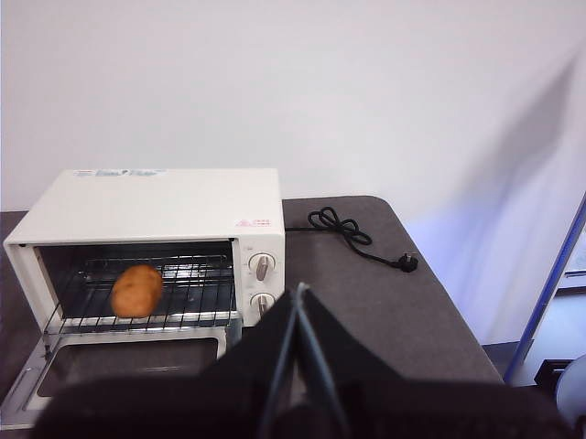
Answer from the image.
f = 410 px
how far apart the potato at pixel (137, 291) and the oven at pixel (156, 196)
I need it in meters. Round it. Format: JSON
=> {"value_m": 0.15}
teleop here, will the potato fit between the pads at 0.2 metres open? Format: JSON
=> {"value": true}
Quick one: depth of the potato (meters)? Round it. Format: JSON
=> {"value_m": 0.56}
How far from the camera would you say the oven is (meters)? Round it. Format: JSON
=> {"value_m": 0.64}
